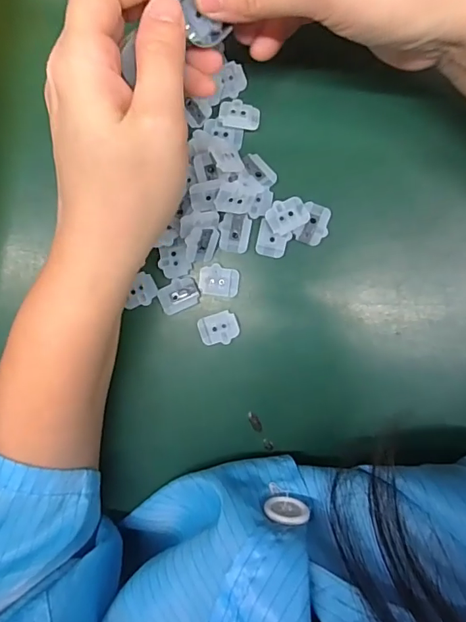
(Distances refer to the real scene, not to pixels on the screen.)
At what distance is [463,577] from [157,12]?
0.817ft

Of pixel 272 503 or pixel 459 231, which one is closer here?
pixel 272 503

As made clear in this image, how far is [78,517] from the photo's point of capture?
0.226m

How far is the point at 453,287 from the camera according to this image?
0.822 feet

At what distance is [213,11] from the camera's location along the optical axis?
18.5 centimetres

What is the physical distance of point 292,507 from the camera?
0.218 m

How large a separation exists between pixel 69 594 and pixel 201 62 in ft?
0.777

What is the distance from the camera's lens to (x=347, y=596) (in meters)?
0.186

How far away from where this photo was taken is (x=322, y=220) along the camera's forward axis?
247 millimetres

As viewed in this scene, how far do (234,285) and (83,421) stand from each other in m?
0.102

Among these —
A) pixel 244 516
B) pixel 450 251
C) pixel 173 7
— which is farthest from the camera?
pixel 450 251

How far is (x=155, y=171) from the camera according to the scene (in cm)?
17.3

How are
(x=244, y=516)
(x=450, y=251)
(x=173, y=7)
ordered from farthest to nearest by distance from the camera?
(x=450, y=251), (x=244, y=516), (x=173, y=7)

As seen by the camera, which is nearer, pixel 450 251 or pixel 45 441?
pixel 45 441

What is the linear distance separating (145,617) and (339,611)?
3.40 inches

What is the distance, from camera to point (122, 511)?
0.888ft

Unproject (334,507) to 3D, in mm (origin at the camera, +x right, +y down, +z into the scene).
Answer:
(45, 88, 219)

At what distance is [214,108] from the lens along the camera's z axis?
24.3 centimetres

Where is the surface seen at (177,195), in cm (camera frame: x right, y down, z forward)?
(-2.3, -4.8, 18.8)

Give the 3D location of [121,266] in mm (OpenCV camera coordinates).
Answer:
(-46, -19, 188)

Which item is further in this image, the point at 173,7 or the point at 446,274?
the point at 446,274

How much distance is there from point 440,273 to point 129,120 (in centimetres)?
17.8
